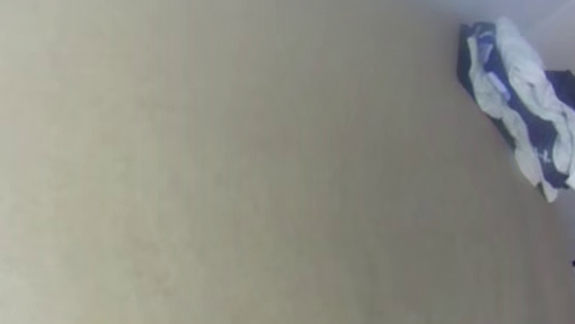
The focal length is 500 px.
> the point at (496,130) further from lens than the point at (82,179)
Yes
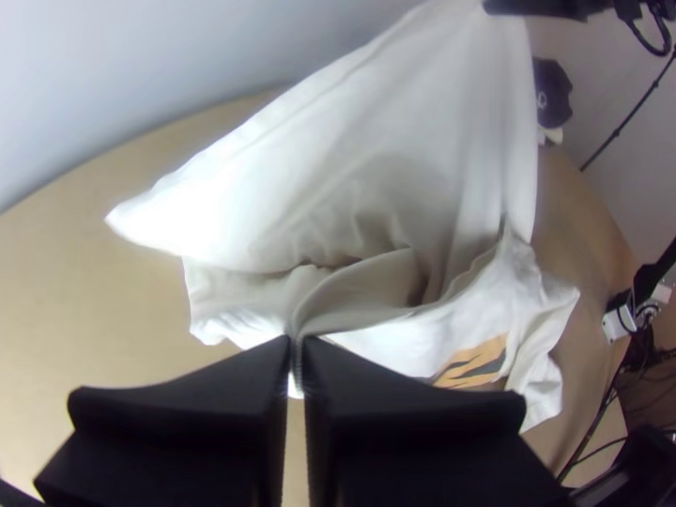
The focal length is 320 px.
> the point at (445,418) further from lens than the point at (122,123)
No
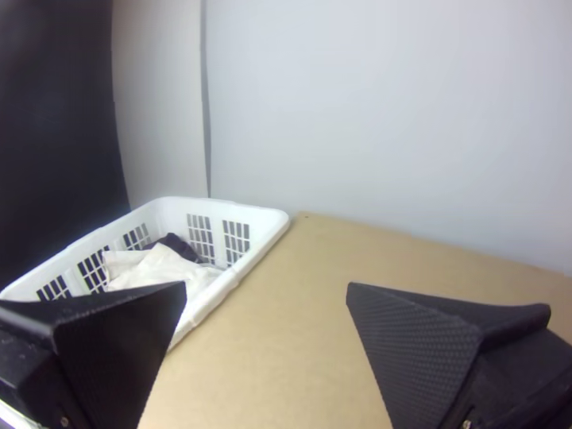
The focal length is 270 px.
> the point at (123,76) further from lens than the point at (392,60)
Yes
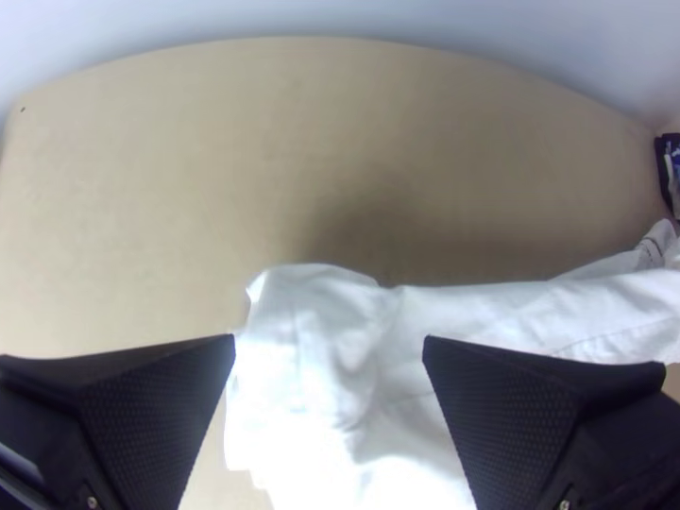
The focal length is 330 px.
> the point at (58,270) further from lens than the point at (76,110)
No
